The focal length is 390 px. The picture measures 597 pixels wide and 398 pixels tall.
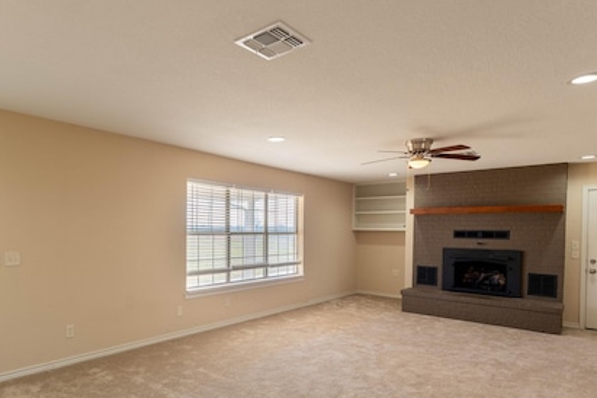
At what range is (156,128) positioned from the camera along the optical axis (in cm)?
403

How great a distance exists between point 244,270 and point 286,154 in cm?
194

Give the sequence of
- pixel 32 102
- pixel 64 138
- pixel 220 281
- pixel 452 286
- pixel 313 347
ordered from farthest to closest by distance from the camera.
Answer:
pixel 452 286, pixel 220 281, pixel 313 347, pixel 64 138, pixel 32 102

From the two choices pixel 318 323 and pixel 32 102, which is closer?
pixel 32 102

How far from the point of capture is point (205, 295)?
5190 millimetres

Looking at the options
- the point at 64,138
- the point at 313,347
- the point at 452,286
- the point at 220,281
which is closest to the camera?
the point at 64,138

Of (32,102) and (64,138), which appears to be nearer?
(32,102)

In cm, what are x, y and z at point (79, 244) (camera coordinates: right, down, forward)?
(-233, 48, 376)

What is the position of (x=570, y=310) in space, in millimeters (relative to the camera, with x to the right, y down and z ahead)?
(4081, 1753, 6489)

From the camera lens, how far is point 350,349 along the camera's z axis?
4634mm

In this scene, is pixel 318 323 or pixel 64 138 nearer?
pixel 64 138

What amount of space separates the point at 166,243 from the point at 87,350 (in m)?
1.56

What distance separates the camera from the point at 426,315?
6.71 meters

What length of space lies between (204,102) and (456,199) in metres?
5.45

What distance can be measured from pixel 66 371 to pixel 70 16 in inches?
127

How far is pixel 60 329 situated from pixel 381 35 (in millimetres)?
3810

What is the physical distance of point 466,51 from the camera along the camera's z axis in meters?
2.58

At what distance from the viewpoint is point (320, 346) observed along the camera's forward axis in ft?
15.4

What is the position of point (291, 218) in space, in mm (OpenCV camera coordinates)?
(-179, 388, 7148)

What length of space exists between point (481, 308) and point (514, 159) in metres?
2.29

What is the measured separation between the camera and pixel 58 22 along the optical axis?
1.96 metres

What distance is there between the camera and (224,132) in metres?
4.30

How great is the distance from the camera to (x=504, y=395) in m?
3.53
